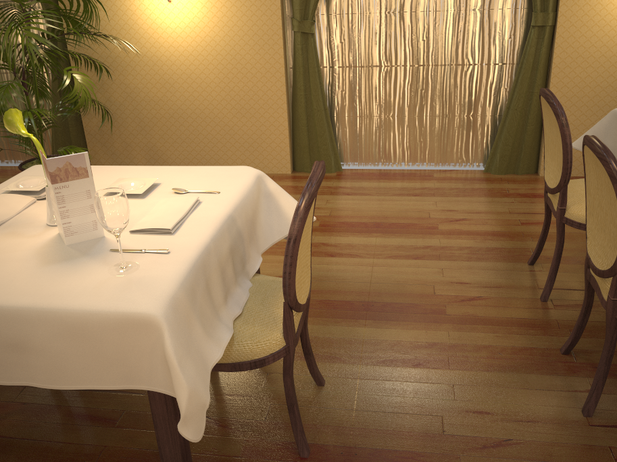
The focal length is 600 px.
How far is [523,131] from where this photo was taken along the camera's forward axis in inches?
167

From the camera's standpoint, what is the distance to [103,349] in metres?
1.52

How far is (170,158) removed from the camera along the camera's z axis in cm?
474

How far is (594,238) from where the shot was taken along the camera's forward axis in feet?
6.87

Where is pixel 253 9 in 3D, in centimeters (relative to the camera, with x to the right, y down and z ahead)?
(-39, -155, 416)

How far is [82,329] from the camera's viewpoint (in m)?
1.50

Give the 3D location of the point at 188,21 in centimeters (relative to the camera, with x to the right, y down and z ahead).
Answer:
(-85, -149, 426)

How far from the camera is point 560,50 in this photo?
13.0 ft

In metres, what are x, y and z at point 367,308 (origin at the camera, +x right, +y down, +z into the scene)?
(0.28, 0.36, 2.82)

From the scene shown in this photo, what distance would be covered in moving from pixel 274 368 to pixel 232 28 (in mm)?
2709

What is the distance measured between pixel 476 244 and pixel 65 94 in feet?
9.76

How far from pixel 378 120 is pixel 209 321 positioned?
10.2 feet

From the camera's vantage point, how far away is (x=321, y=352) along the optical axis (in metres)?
2.53

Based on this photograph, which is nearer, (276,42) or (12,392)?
(12,392)

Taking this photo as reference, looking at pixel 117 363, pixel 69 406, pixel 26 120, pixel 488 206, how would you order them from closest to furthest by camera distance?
pixel 117 363, pixel 69 406, pixel 26 120, pixel 488 206

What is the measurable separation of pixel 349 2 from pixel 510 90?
1318 millimetres

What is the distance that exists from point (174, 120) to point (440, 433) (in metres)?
3.31

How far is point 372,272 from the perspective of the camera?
314cm

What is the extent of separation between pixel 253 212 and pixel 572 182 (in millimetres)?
1607

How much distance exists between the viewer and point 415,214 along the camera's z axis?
380cm

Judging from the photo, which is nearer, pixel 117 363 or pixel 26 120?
pixel 117 363

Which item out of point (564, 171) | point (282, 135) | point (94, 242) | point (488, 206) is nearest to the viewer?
point (94, 242)

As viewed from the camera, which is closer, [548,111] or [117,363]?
[117,363]
